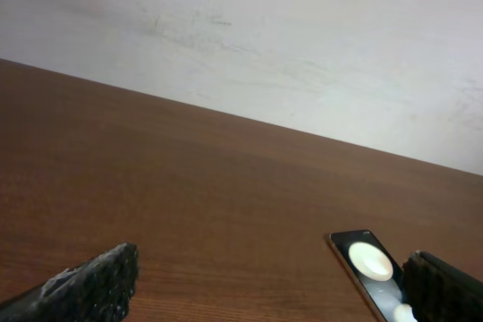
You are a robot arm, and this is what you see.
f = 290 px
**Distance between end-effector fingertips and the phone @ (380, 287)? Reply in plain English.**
The Euclidean distance from the gripper fingertips to the phone @ (380, 287) is 27.6 cm.

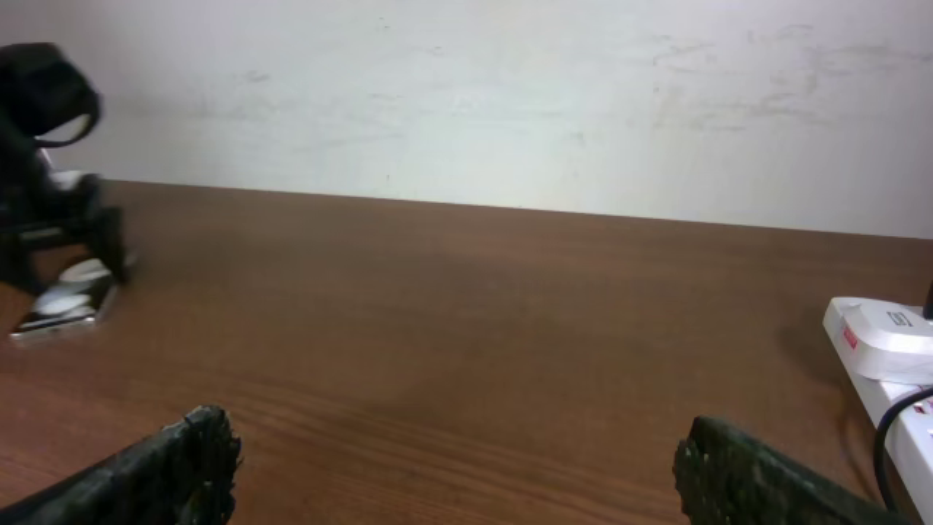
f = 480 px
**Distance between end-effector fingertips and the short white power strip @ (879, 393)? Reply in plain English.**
The Euclidean distance from the gripper fingertips to the short white power strip @ (879, 393) is 33.1 cm.

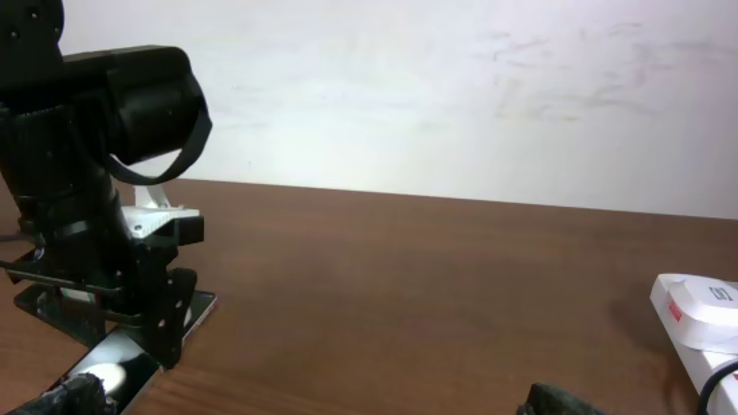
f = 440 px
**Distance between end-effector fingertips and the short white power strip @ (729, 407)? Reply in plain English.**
The Euclidean distance from the gripper fingertips to the short white power strip @ (729, 407) is 30.8 cm.

